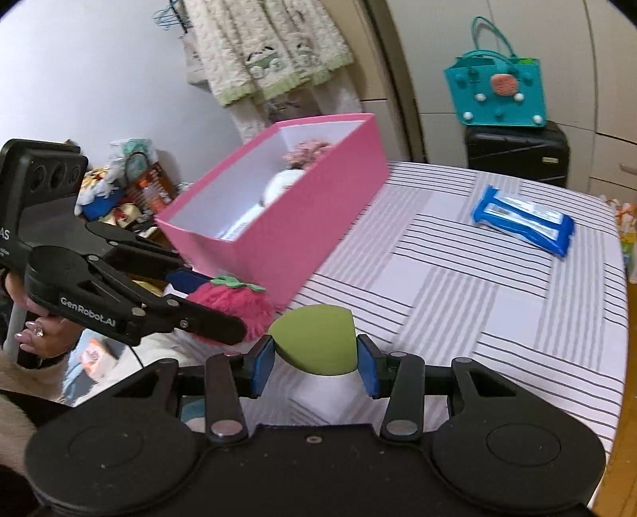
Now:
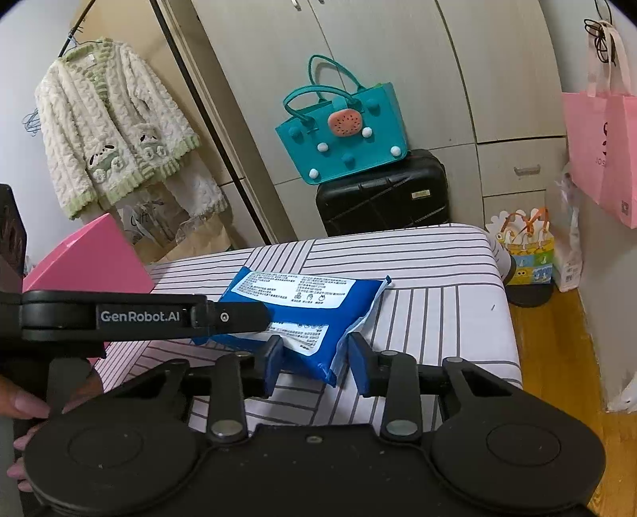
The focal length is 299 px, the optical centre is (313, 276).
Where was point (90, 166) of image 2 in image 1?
[247, 62]
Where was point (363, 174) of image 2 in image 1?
[506, 129]
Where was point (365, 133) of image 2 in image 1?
[517, 98]
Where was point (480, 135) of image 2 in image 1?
[600, 127]
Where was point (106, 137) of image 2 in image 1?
[266, 39]
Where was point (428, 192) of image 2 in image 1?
[556, 160]
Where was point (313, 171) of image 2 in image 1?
[468, 114]
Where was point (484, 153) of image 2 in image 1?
[599, 142]
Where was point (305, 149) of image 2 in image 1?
[465, 94]
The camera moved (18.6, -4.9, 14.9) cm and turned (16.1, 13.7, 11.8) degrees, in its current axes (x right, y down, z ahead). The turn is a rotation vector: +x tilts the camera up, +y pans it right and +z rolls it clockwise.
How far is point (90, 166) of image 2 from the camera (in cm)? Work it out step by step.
Same point in image 1: (247, 62)
Lens distortion: too large to triangulate
Estimated depth ≈ 71.5 cm
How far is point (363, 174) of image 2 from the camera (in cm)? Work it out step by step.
Same point in image 1: (506, 129)
Lens distortion: too large to triangulate
Estimated depth ≈ 73.9 cm
